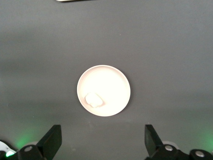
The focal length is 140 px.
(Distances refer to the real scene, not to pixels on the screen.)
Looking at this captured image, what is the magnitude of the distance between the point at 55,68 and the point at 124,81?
0.262 meters

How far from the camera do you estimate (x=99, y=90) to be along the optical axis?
0.543 m

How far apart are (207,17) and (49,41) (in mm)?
543

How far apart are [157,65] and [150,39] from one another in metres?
0.096

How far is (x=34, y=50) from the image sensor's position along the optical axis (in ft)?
1.744

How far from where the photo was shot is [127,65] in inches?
20.25

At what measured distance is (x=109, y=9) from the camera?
1.550ft

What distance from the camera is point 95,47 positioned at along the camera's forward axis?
1.671 feet

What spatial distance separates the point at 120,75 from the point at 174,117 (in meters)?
0.270

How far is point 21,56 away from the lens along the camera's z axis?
1.779 feet

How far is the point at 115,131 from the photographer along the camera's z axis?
0.584 m

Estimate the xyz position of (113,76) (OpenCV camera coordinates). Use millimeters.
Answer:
(28, -14, 525)

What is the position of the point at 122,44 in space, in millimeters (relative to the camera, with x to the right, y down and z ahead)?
(58, -124, 497)

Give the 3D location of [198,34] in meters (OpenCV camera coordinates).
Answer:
(0.310, -0.152, 0.465)

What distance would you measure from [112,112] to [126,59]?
0.675 ft

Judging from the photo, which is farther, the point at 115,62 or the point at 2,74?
the point at 2,74

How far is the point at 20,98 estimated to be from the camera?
1.923ft

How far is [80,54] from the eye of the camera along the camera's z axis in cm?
52.1

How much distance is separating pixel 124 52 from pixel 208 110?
0.391 m

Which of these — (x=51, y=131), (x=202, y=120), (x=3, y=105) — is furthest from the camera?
(x=3, y=105)

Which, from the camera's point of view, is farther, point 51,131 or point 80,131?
point 80,131

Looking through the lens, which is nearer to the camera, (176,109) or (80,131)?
(176,109)

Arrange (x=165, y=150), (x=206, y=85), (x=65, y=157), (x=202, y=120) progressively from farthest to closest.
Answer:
(x=65, y=157)
(x=202, y=120)
(x=206, y=85)
(x=165, y=150)
